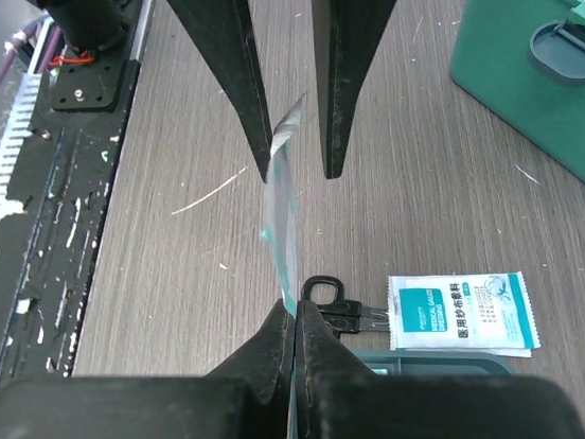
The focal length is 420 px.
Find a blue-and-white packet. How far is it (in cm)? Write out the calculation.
Location: (482, 313)
Endpoints: (390, 317), (532, 314)
Apparent size = √((532 − 390)² + (317 − 314)²) = 142 px
True size ≈ 10.4 cm
Depth = focal length × true size ÷ apparent size = 420 × 10.4 ÷ 142 = 30.8 cm
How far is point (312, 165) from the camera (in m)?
0.377
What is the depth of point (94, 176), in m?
0.396
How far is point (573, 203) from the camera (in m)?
0.340
